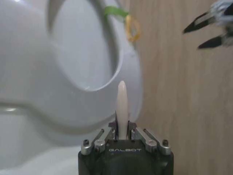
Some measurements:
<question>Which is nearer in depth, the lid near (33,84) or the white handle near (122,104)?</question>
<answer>The white handle</answer>
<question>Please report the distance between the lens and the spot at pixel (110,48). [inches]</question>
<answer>16.3 in</answer>
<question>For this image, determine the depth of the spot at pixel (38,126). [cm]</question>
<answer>24.3 cm</answer>
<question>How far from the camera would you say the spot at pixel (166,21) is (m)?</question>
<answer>0.669 m</answer>
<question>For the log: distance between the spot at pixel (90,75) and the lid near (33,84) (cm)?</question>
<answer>16.8 cm</answer>
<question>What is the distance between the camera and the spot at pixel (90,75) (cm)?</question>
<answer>37.1 cm</answer>
